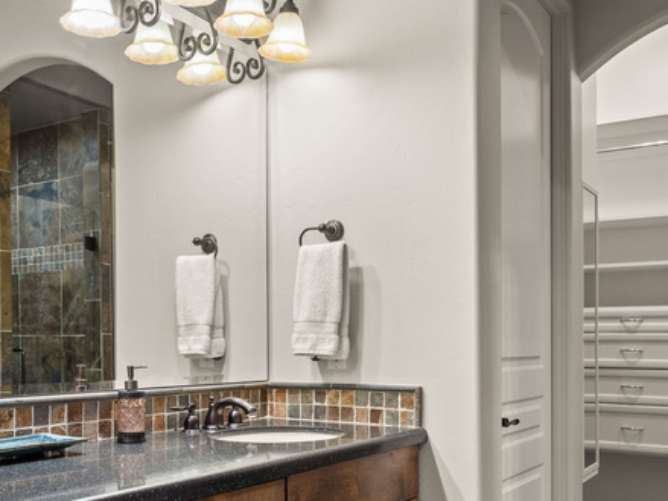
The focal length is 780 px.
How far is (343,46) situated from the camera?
8.44 ft

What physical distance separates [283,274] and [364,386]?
0.47m

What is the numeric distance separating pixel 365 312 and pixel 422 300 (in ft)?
0.62

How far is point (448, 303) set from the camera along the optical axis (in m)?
2.28

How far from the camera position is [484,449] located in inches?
87.7

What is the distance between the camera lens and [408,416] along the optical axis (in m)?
2.30

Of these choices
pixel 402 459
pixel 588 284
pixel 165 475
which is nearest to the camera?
pixel 165 475

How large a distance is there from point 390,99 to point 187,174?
656mm

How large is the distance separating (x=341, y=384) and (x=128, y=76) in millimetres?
1113

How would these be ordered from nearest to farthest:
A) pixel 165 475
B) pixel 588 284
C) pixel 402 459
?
pixel 165 475 < pixel 402 459 < pixel 588 284

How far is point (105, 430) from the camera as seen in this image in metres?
2.03

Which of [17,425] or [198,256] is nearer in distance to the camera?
[17,425]

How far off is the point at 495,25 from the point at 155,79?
1.01 m

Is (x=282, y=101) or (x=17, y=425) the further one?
(x=282, y=101)

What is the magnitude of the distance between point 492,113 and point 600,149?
8.27ft

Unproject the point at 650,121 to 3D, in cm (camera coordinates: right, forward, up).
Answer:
(167, 451, 66)

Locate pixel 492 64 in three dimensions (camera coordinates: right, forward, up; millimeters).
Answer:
(445, 2415, 521)

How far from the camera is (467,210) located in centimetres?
228

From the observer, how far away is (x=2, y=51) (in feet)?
6.24

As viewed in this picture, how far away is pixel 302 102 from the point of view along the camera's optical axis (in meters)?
2.63

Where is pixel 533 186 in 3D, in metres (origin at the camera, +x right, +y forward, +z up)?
(0.68, 2.87, 0.21)

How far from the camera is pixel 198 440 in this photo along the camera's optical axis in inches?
80.6

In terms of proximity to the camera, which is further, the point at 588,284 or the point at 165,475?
the point at 588,284
